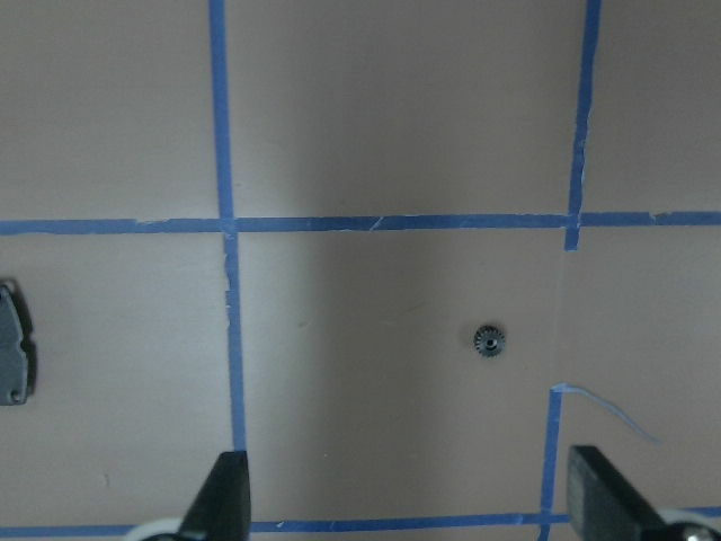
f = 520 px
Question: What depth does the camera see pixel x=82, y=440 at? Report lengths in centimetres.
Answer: 39.7

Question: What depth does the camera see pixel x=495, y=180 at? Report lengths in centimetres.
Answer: 36.4

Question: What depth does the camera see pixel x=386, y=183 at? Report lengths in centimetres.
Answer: 36.3

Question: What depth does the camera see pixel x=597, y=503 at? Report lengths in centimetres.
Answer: 12.6

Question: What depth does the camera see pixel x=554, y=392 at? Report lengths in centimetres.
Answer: 40.0

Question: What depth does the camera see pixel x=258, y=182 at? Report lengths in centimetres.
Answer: 36.0

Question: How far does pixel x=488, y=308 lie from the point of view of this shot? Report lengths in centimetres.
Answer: 38.4

